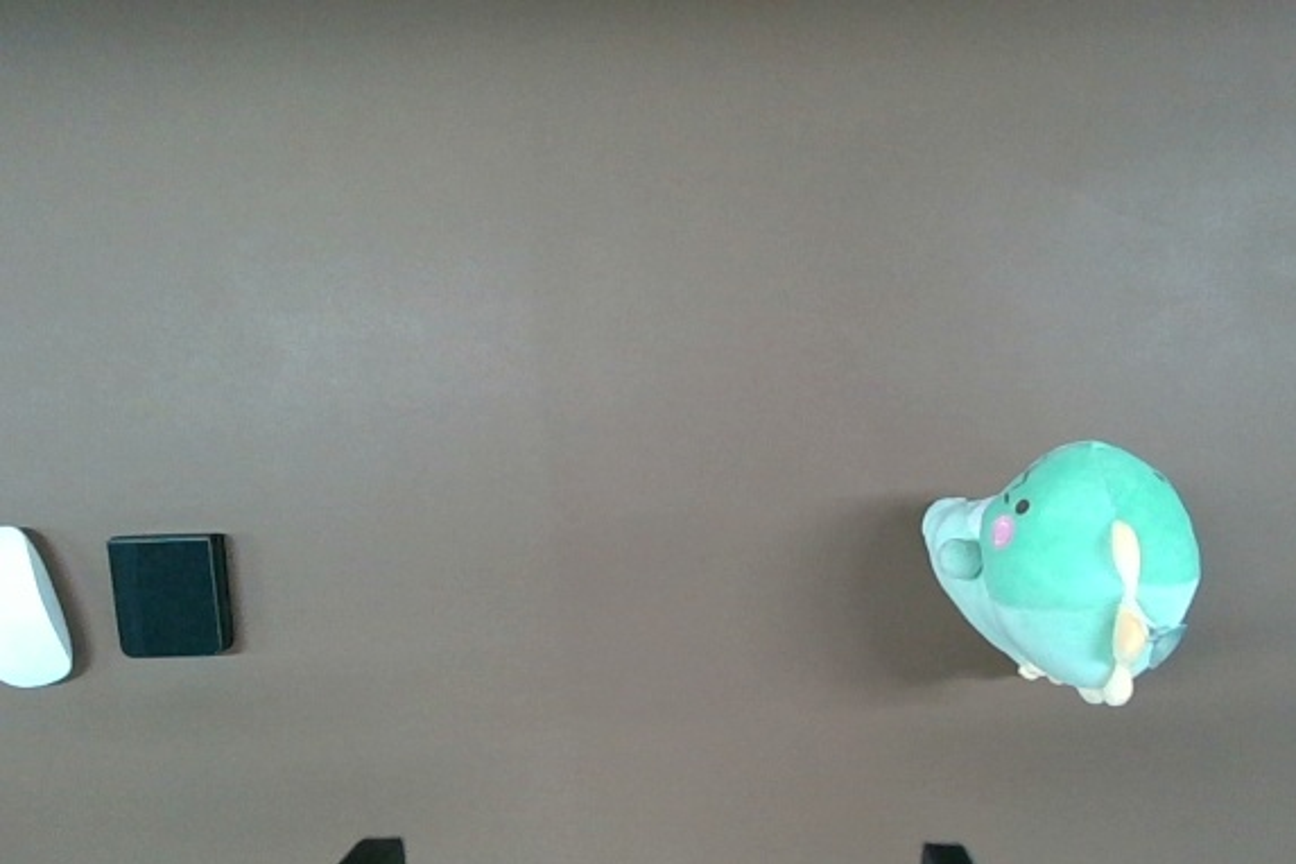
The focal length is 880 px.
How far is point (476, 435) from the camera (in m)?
0.592
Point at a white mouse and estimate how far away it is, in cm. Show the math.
Position in the image: (37, 657)
Edges: (36, 553), (36, 686)
Size in the image = 686 − 553 = 133 px
Actual size ≈ 9.4 cm
Depth = focal length × actual size ÷ size in the image = 880 × 9.4 ÷ 133 = 62.2 cm
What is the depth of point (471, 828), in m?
0.630
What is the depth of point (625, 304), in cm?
57.9
